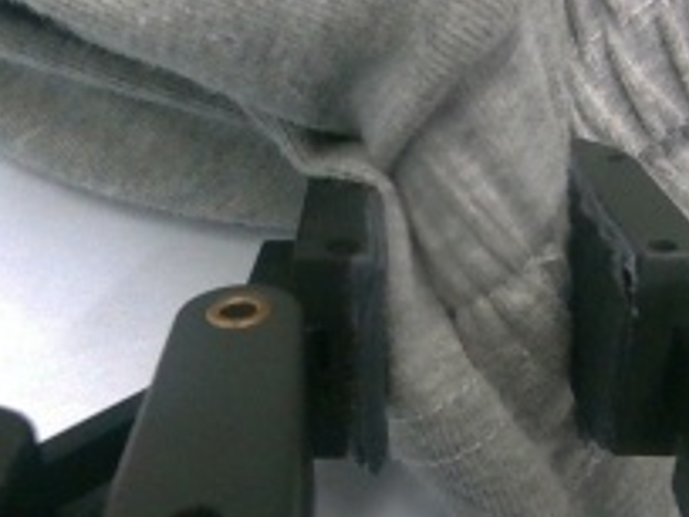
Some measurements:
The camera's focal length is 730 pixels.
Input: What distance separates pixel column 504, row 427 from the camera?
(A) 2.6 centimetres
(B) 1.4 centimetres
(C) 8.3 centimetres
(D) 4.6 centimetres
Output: C
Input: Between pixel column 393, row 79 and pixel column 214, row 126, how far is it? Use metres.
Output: 0.031 metres
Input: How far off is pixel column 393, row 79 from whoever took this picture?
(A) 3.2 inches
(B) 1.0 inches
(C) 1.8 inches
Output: A
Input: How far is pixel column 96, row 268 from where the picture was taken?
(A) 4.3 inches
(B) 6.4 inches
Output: A
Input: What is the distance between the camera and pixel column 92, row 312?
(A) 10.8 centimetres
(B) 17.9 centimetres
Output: A
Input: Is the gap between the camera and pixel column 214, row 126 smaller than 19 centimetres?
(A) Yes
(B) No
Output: A
